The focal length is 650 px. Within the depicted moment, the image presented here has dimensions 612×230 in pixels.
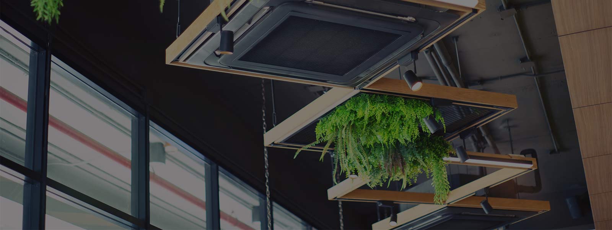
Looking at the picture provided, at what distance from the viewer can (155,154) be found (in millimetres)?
5637

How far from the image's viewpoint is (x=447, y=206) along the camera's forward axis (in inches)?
240

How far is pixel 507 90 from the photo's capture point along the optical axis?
715 centimetres

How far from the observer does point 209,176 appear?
647 centimetres

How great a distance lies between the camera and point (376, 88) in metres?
3.62

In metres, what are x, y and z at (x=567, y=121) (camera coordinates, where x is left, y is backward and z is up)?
(-3.28, -8.11, -0.08)

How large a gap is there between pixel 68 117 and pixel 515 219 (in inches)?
172

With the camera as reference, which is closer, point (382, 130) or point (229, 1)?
point (229, 1)

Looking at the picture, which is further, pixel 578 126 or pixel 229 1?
pixel 578 126

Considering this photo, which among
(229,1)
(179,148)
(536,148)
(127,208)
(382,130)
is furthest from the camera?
(536,148)

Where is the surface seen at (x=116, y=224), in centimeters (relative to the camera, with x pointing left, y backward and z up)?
(138, -470, -79)

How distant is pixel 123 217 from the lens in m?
4.68

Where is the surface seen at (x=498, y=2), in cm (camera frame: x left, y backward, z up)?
(-161, -541, 94)

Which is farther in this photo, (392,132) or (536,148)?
(536,148)

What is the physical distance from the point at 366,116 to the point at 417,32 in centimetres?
125

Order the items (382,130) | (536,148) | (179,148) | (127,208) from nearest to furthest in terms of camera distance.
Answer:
(382,130) → (127,208) → (179,148) → (536,148)

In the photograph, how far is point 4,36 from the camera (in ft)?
12.7

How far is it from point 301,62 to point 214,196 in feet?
12.7

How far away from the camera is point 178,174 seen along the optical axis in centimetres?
590

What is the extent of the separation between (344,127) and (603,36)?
61.8 inches

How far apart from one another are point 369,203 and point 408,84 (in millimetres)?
7364

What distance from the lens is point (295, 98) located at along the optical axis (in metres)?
7.05

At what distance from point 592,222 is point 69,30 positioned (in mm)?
8608
